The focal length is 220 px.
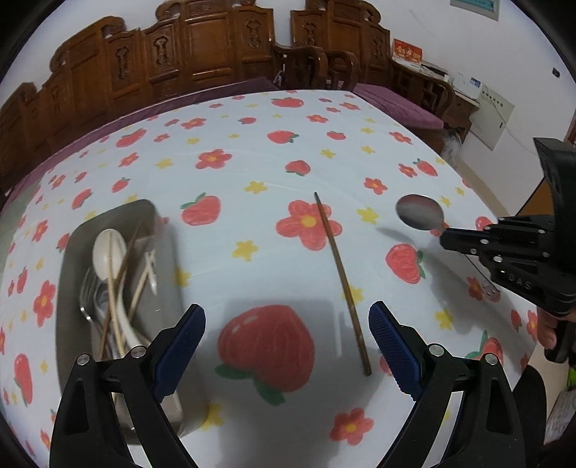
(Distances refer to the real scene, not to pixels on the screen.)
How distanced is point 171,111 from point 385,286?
609mm

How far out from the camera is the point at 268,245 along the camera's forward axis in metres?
0.22

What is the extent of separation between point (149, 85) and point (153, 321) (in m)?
1.20

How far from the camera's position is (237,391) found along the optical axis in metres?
0.14

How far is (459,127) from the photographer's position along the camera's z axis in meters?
1.07

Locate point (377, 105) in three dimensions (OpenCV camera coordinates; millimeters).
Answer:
(375, -582, 736)

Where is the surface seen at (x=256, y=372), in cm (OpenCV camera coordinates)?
(-2.5, 10.1, 15.4)

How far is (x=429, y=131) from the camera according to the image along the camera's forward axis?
0.83 metres

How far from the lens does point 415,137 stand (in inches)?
16.21

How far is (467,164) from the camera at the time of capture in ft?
4.04

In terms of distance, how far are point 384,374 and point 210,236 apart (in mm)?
217

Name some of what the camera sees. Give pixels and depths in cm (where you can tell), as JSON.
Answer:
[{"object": "white spoon", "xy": [108, 252], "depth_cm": 17.3}, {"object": "fork", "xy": [88, 293]}]

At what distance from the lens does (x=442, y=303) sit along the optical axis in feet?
0.62

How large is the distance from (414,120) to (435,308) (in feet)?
3.12

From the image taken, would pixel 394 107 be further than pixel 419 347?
Yes

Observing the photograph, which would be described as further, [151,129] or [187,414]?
[151,129]

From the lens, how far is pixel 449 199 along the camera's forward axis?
0.29 m

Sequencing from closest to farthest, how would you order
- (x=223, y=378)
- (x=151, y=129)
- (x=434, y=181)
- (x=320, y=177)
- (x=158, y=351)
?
(x=158, y=351)
(x=223, y=378)
(x=320, y=177)
(x=434, y=181)
(x=151, y=129)
